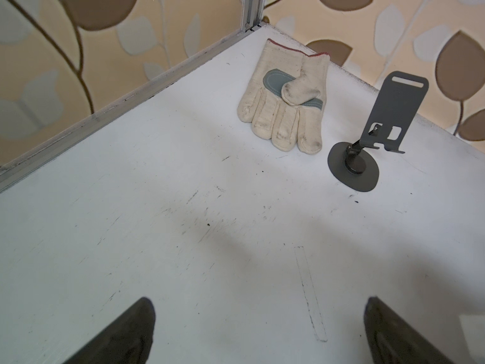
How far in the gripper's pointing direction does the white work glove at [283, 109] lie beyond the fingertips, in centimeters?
28.4 cm
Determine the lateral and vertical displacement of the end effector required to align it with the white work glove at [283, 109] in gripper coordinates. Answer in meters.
right 0.037 m / up 0.042 m
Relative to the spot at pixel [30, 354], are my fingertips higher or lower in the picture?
higher
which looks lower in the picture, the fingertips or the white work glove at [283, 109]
the fingertips
